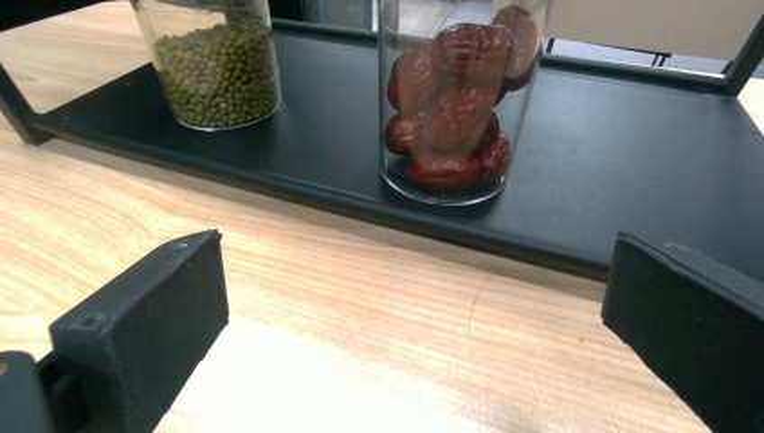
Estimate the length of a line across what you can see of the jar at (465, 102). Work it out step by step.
True size ≈ 5.9 cm
Endpoints: (381, 102), (527, 102)
Size in pixels = 527 − 381 = 146 px
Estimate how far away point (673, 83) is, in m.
0.266
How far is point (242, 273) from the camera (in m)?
0.155
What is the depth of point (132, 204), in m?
0.185
